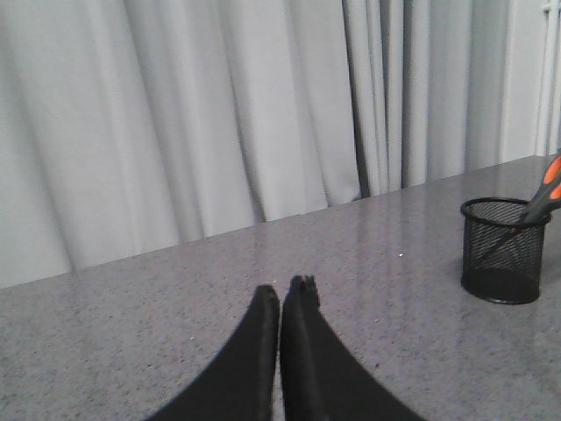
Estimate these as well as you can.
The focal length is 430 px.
Q: From where the camera is, is the bucket near (501, 254) the more distant one compared to the surface at (46, 263)?
A: no
Q: The surface at (225, 159) — depth?
A: 69.0 cm
Q: Estimate how far from the lens the surface at (522, 285) is.
A: 46.9 cm
Q: Tell me which of the surface at (486, 109) and the surface at (303, 250) sits nearer to the lens.
A: the surface at (303, 250)
Q: need distance the bucket near (501, 254) to the surface at (182, 272)
A: 39.6 cm
Q: Please determine how far apart the surface at (225, 159) and the surface at (522, 285) are.
A: 44.0 cm
